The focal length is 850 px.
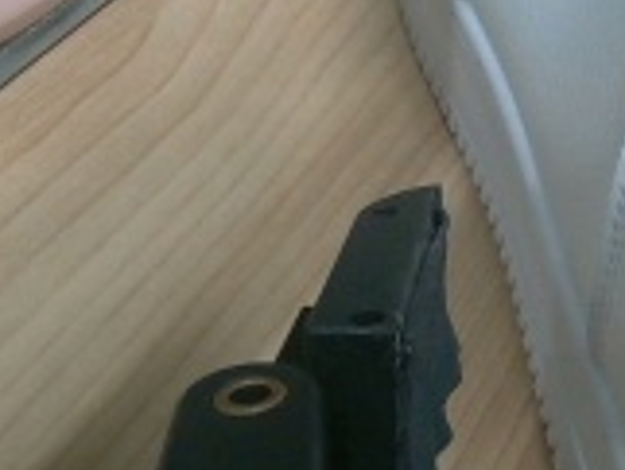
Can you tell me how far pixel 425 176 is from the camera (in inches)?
7.73

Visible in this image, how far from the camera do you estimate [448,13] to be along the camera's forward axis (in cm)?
17.3

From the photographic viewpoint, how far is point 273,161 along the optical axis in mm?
196

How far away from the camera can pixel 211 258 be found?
0.611 feet

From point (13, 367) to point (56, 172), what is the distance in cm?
4.1

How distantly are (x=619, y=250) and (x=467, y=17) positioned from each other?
2.51 inches

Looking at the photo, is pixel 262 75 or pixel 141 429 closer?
pixel 141 429

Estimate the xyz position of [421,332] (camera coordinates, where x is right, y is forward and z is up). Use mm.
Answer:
(11, 86, -10)

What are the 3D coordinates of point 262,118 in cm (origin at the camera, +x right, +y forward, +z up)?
(-1.0, 20.0, 2.7)

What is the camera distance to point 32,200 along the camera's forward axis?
0.189 m

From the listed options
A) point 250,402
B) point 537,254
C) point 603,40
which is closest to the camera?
point 250,402

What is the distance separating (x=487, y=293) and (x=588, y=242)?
5.3 centimetres

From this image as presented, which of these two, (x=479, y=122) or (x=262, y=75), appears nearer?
(x=479, y=122)

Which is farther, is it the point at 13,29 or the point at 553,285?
the point at 13,29

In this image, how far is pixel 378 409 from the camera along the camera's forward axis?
7.9cm

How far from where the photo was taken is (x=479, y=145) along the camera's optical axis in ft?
0.579

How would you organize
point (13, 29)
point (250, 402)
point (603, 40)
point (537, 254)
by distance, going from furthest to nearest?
1. point (13, 29)
2. point (537, 254)
3. point (603, 40)
4. point (250, 402)

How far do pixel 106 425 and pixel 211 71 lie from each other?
0.082 metres

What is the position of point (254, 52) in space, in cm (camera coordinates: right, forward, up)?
(-1.3, 20.6, 4.3)

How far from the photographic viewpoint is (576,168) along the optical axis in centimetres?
13.7

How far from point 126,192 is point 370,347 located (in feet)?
0.406

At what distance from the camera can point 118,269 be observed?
184 millimetres
